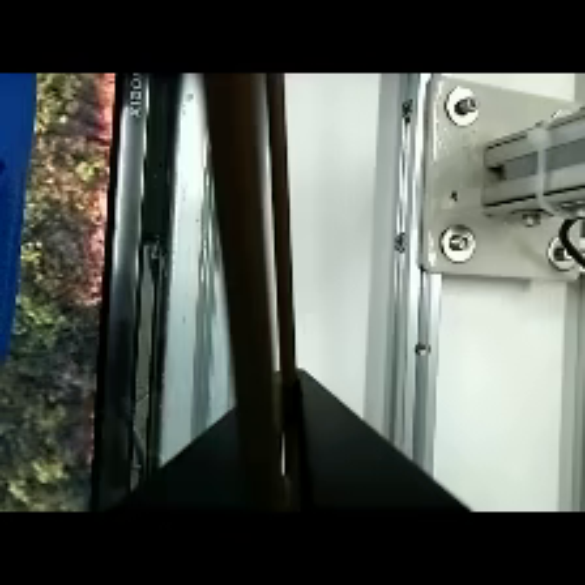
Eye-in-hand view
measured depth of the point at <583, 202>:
0.270 metres
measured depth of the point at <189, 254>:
0.293 metres
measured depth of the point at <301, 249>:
0.310 metres
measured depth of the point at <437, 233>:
0.316 metres
